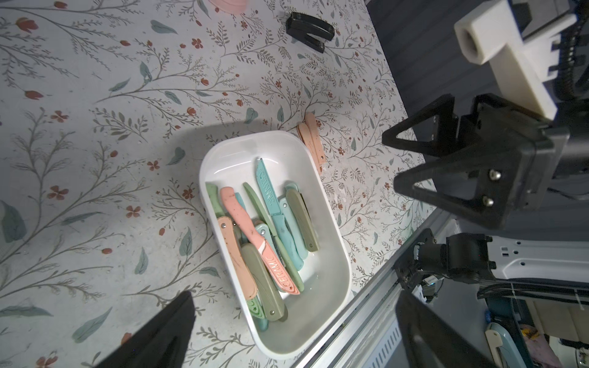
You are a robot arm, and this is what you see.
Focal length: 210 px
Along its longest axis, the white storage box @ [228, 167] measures 24 centimeters.
